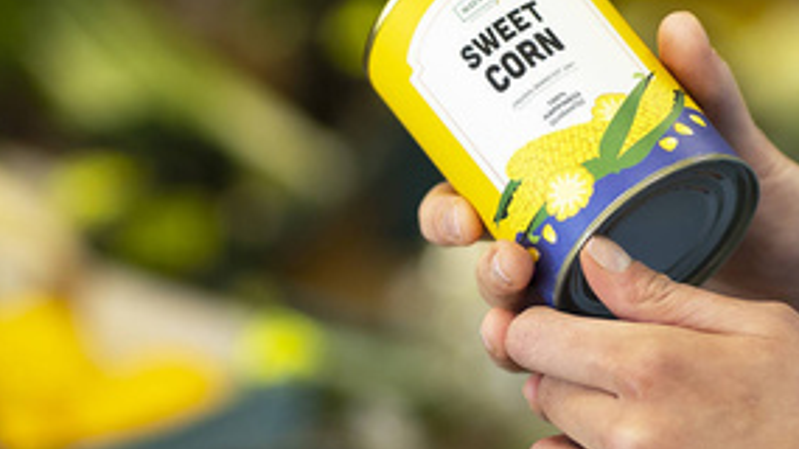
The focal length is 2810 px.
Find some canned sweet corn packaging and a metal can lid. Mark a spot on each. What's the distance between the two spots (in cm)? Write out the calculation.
Canned sweet corn packaging: pixel (556, 113), depth ~ 80.9 cm
Metal can lid: pixel (671, 225), depth ~ 85.4 cm
Offset in the image plane ~ 4.7 cm
Depth offset = 85.4 - 80.9 = 4.5 cm
Distance = sqrt(offset in the image plane**2 + depth offset**2) = sqrt(4.7**2 + 4.5**2) = 6.5 cm
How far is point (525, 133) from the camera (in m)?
0.811
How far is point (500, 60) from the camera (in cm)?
81.5
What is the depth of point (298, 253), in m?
1.665
